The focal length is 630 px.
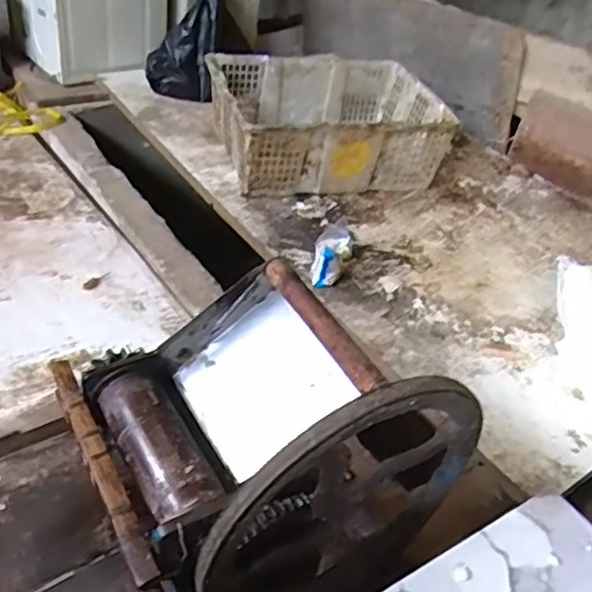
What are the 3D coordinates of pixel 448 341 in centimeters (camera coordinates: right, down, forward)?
(24.3, 7.2, 101.1)

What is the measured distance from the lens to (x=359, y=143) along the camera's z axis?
4.134 feet

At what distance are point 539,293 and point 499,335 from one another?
0.163m

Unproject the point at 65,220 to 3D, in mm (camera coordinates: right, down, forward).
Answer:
(-429, -140, 1176)

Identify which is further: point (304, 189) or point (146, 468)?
point (304, 189)

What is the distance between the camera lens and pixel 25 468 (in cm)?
74.3

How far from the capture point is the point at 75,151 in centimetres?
136.9

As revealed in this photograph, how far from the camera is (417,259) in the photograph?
1188 mm

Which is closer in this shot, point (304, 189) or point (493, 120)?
point (304, 189)

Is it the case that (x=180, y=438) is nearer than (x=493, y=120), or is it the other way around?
(x=180, y=438)

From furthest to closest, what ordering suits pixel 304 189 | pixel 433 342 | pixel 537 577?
pixel 304 189, pixel 433 342, pixel 537 577

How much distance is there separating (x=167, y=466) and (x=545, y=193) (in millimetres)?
1248

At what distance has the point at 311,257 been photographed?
1.143 m

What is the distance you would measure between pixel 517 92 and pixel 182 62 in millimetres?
816

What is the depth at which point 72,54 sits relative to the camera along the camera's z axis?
1.535 metres

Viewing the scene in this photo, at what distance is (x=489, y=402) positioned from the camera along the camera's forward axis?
920mm

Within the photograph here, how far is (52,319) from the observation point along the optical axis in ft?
3.181

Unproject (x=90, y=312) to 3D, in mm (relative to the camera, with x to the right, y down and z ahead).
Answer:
(-321, 26, 990)

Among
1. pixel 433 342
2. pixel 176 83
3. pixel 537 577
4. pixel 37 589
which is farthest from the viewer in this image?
pixel 176 83

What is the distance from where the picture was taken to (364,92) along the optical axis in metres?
1.544

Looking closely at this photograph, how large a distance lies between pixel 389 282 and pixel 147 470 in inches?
27.45

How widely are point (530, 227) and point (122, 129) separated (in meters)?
1.031

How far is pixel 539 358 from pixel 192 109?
991 mm
